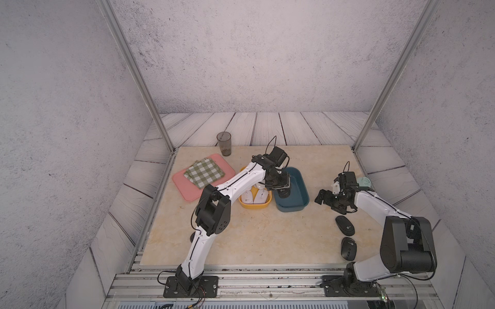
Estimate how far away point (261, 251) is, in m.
0.834
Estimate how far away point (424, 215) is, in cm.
78.1
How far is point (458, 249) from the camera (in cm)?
65.0
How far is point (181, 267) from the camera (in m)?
0.647
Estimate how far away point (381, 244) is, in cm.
49.0
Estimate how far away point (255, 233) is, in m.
0.891
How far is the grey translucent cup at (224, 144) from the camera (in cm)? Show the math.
Edge pixels: (224, 131), (224, 156)
Physical span ≈ 15.0 cm
Span in pixels = 156 - 131 = 25 px
Focal length ≈ 190 px
Distance = focal length * physical span / span in pixels = 190 * 15.0 / 25 = 114.0 cm
